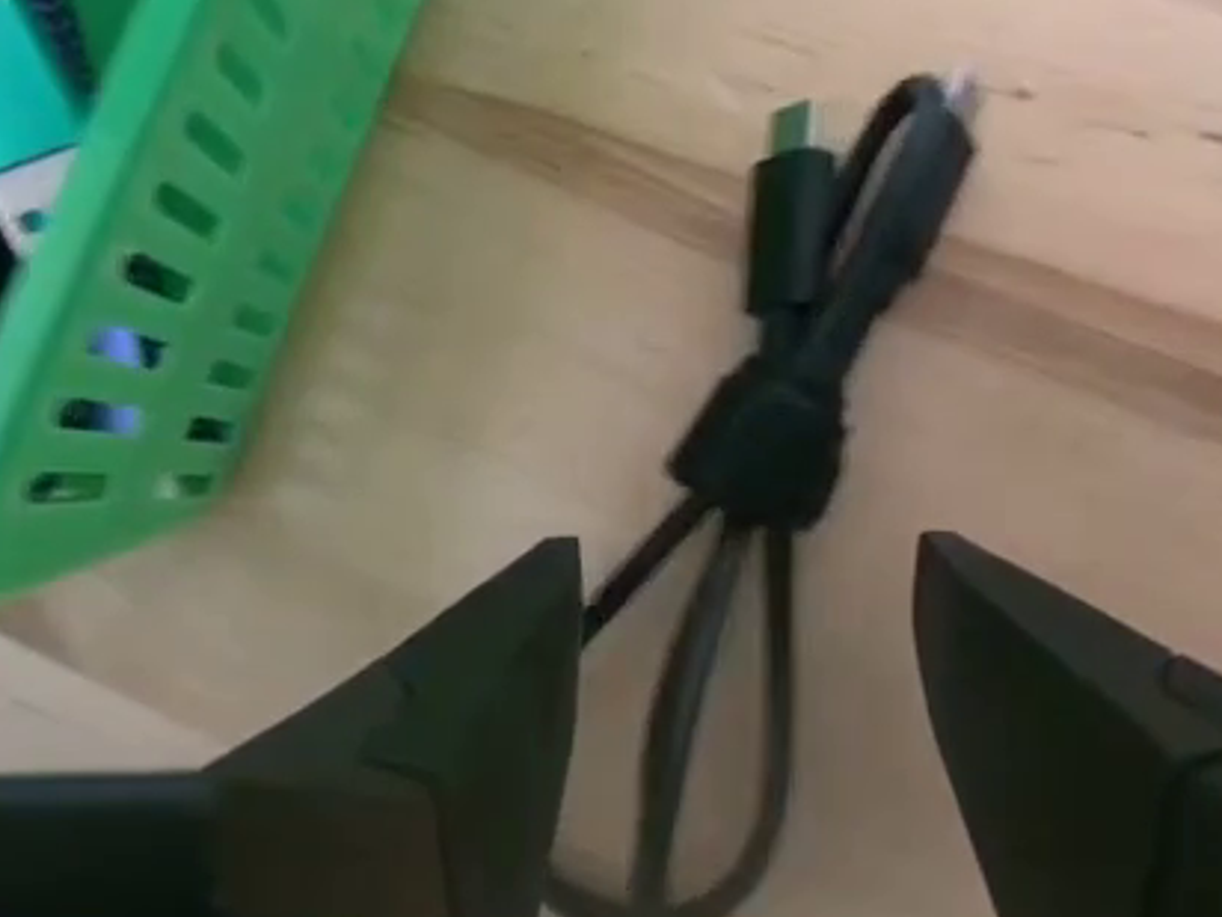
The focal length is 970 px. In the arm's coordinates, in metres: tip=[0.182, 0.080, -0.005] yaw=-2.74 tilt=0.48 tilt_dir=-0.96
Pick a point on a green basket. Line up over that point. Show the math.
Green basket: at (170, 256)
Going straight down, the gripper lands at: (760, 567)
Offset right in the image ≈ -0.055 m
Offset up in the image ≈ 0.030 m
Image right, in the arm's axes = (cos(yaw), sin(yaw)) = (cos(-2.74), sin(-2.74)) = (-0.920, -0.391)
Image up, in the arm's axes = (-sin(yaw), cos(yaw)) = (0.391, -0.920)
Move = offset right * image right + offset up * image up = -0.055 * (-0.920, -0.391) + 0.030 * (0.391, -0.920) = (0.062, -0.006) m
New position = tip + move = (0.182, 0.080) + (0.062, -0.006) = (0.244, 0.074) m
Distance to move = sqrt(0.062^2 + (-0.006)^2) = 0.062 m
Lined up to begin with (within 0.02 m)? 0.062 >= 0.02, so no
